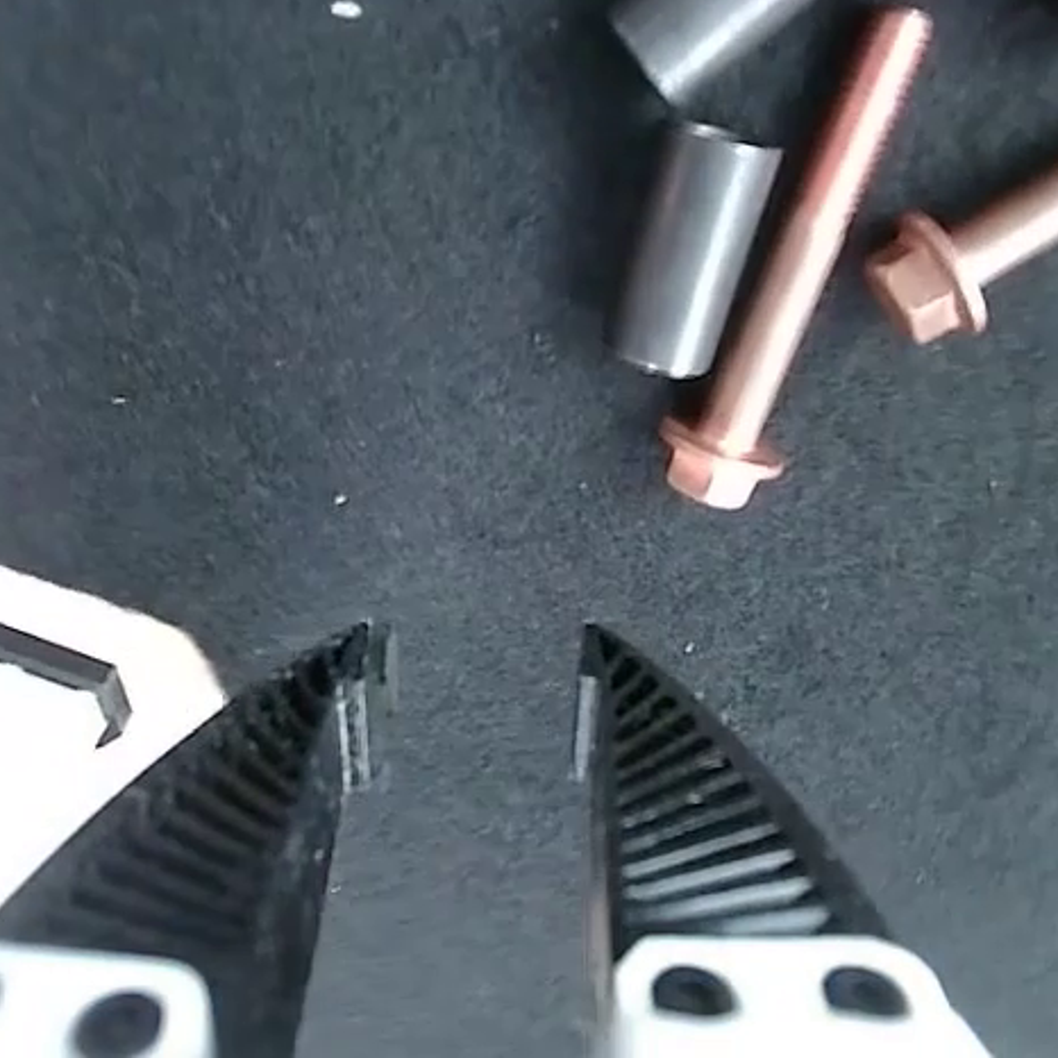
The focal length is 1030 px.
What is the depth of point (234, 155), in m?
0.17
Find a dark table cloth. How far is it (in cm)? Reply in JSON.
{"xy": [57, 241], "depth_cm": 18.0}
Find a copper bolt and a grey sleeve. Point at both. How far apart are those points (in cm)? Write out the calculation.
Copper bolt: pixel (802, 266), depth ≈ 17.3 cm
Grey sleeve: pixel (695, 250), depth ≈ 16.7 cm
Offset in the image plane ≈ 1.9 cm
Depth offset = 17.3 - 16.7 = 0.6 cm
Distance = √(offset in the image plane² + depth offset²) = √(1.9² + 0.6²) = 2.0 cm
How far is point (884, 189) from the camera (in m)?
0.17
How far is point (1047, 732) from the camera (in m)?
0.22
